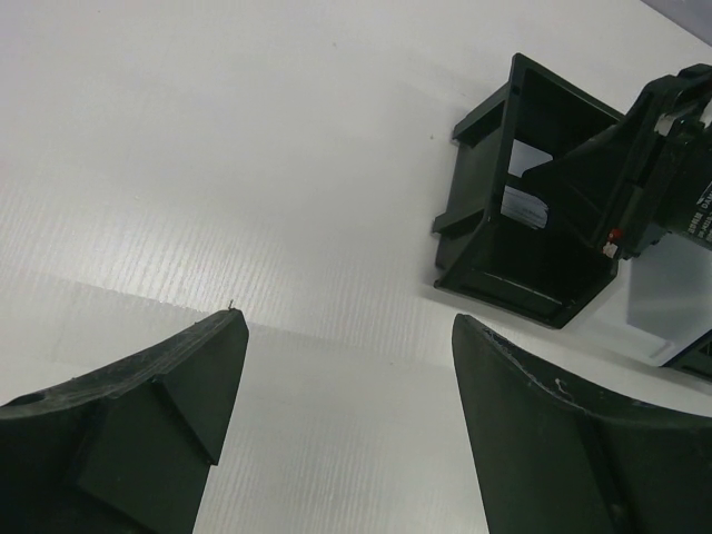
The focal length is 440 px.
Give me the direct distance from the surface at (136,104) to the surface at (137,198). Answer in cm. I'd say 6.7cm.
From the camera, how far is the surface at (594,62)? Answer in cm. 46.8cm.
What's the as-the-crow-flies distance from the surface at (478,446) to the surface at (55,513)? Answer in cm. Best guess: 9.2cm.
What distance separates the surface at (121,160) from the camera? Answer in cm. 28.3cm from the camera.
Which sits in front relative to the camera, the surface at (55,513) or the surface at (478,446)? The closer one is the surface at (55,513).
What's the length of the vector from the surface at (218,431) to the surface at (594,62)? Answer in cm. My estimate is 52.9cm.
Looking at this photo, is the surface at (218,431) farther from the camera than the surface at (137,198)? No.
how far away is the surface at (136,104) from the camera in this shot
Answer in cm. The depth is 29.2cm.
